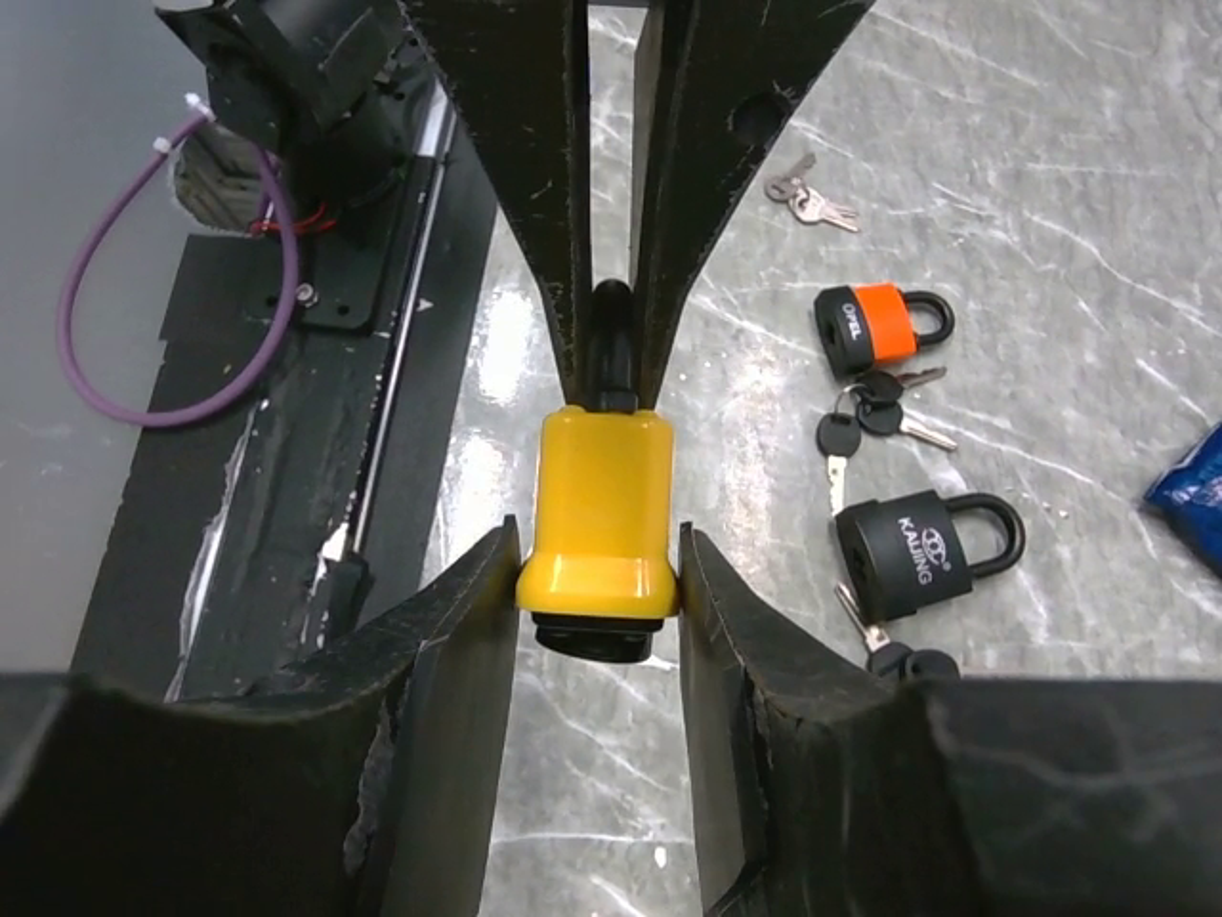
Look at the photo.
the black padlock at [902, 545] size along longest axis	9 cm
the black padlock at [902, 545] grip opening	5 cm
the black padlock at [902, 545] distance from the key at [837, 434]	7 cm
